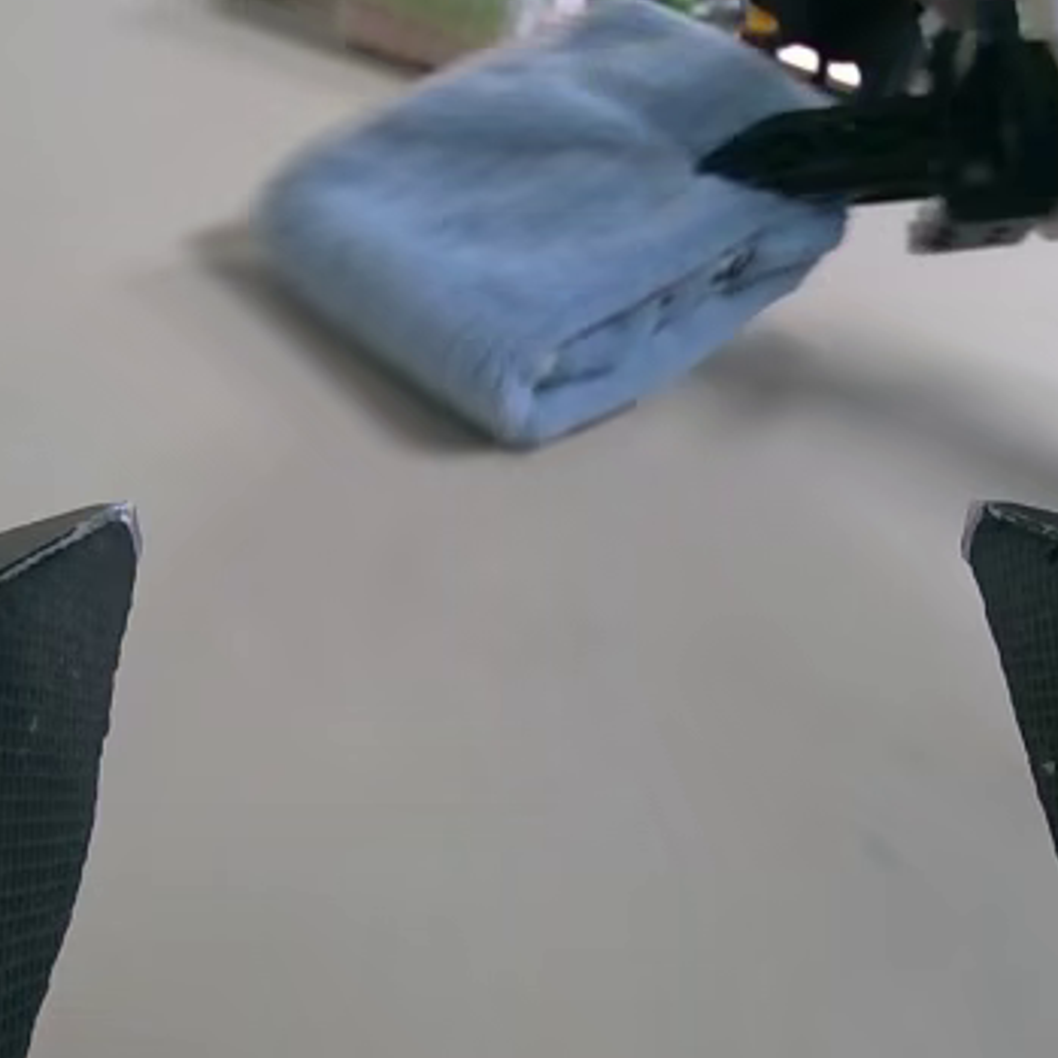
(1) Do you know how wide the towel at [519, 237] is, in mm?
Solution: 114 mm.
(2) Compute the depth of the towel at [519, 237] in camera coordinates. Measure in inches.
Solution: 13 in.
